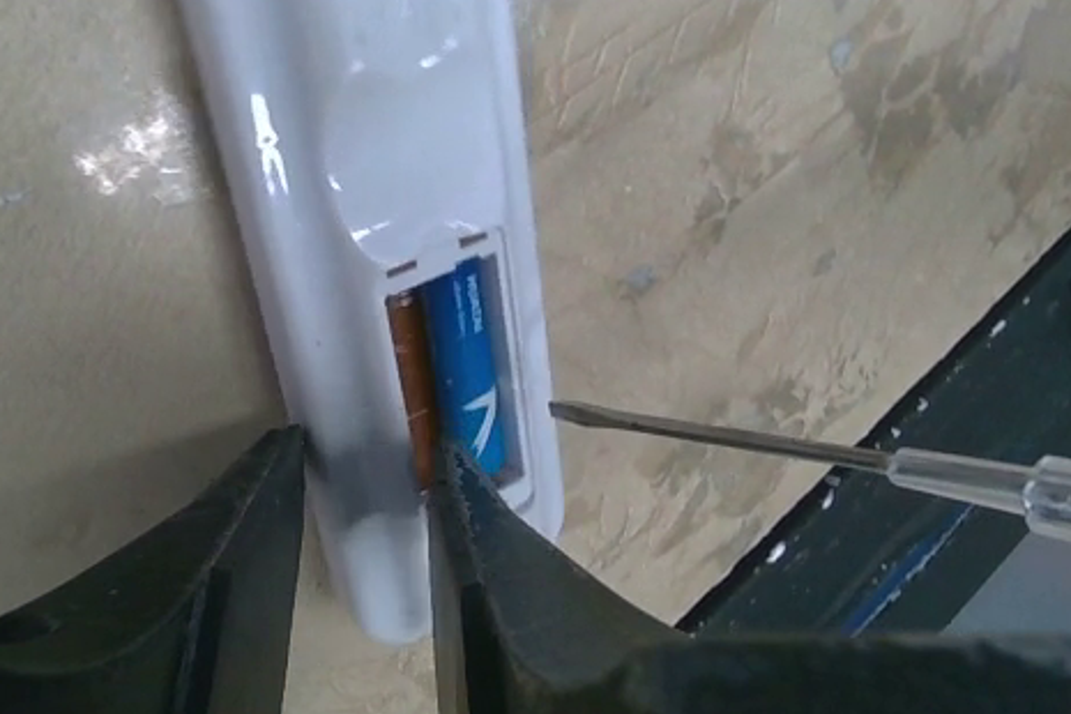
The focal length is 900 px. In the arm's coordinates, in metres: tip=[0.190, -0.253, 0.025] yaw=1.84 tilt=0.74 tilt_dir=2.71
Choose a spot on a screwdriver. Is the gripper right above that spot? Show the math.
Screwdriver: pixel (1021, 494)
Going straight down, the gripper lands at: (363, 452)
Gap right in the picture ≈ 0.051 m
Gap up in the picture ≈ 0.014 m (as if seen from straight overhead; perspective puts the point's pixel below the landing spot)
Picture right, in the arm's axes = (cos(yaw), sin(yaw)) = (cos(1.84), sin(1.84)) = (-0.266, 0.964)
Picture up, in the arm's axes = (-sin(yaw), cos(yaw)) = (-0.964, -0.266)
Move = gap right · picture right + gap up · picture up = 0.051 · (-0.266, 0.964) + 0.014 · (-0.964, -0.266) = (-0.027, 0.045) m
Target = tip + move = (0.190, -0.253) + (-0.027, 0.045) = (0.163, -0.208) m
Length of the move = √((-0.027)² + 0.045²) = 0.052 m
Lined up (within 0.02 m)? 0.052 ≥ 0.02, so no
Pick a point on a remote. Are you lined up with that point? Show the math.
Remote: pixel (353, 183)
Going straight down, the gripper lands at: (363, 452)
Gap right in the picture ≈ -0.004 m
Gap up in the picture ≈ 0.046 m
Picture right, in the arm's axes = (cos(yaw), sin(yaw)) = (cos(1.84), sin(1.84)) = (-0.266, 0.964)
Picture up, in the arm's axes = (-sin(yaw), cos(yaw)) = (-0.964, -0.266)
Move = gap right · picture right + gap up · picture up = -0.004 · (-0.266, 0.964) + 0.046 · (-0.964, -0.266) = (-0.043, -0.016) m
Target = tip + move = (0.190, -0.253) + (-0.043, -0.016) = (0.147, -0.269) m
Length of the move = √((-0.043)² + (-0.016)²) = 0.046 m
Lined up (within 0.02 m)? 0.046 ≥ 0.02, so no
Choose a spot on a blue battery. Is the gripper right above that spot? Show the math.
Blue battery: pixel (468, 378)
Going straight down, the gripper lands at: (363, 452)
Gap right in the picture ≈ 0.017 m
Gap up in the picture ≈ 0.012 m
Picture right, in the arm's axes = (cos(yaw), sin(yaw)) = (cos(1.84), sin(1.84)) = (-0.266, 0.964)
Picture up, in the arm's axes = (-sin(yaw), cos(yaw)) = (-0.964, -0.266)
Move = gap right · picture right + gap up · picture up = 0.017 · (-0.266, 0.964) + 0.012 · (-0.964, -0.266) = (-0.016, 0.013) m
Target = tip + move = (0.190, -0.253) + (-0.016, 0.013) = (0.174, -0.240) m
Length of the move = √((-0.016)² + 0.013²) = 0.021 m
Lined up (within 0.02 m)? 0.021 ≥ 0.02, so no
